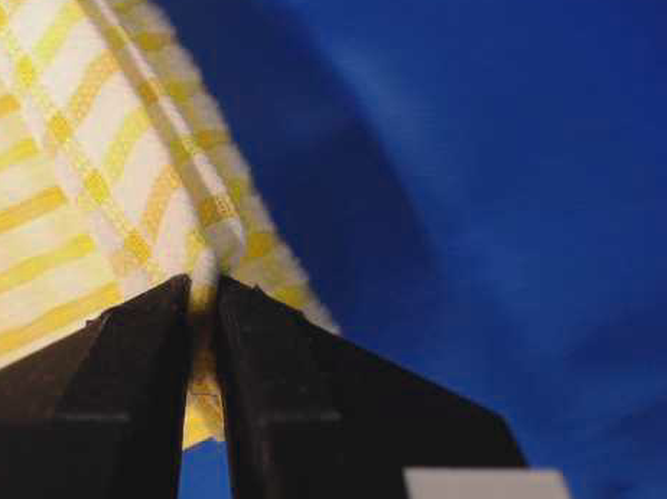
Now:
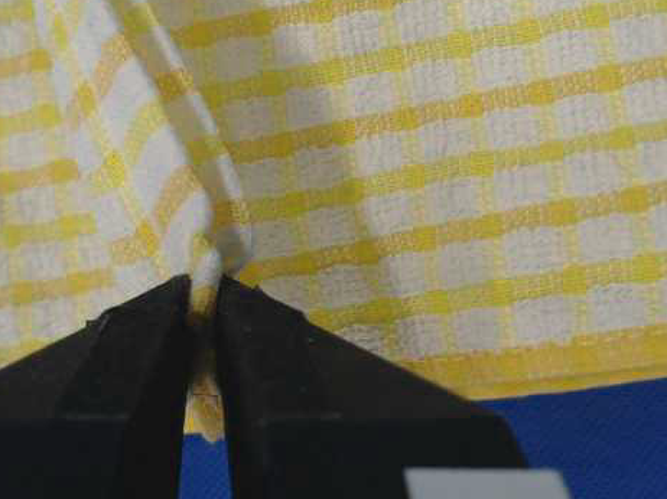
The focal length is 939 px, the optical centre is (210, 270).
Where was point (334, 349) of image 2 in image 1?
on the gripper
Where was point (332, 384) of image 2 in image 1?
on the gripper
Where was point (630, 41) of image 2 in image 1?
out of view
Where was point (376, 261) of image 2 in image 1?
out of view
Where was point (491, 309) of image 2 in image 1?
out of view
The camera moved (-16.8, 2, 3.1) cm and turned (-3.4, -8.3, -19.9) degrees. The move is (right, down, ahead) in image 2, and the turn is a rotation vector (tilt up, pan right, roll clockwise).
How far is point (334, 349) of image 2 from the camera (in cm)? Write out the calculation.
Match in image 1: it moves with the camera, so can't triangulate
Depth by eye ≈ 11.0 cm
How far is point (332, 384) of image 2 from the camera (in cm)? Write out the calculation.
Match in image 1: it moves with the camera, so can't triangulate
Depth by eye ≈ 9.6 cm
